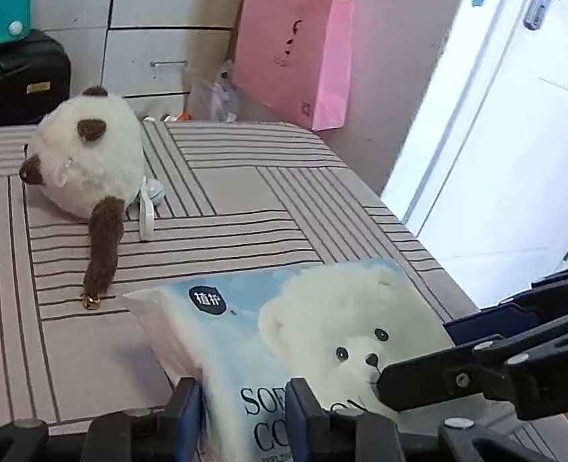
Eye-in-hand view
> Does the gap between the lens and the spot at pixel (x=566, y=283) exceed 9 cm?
yes
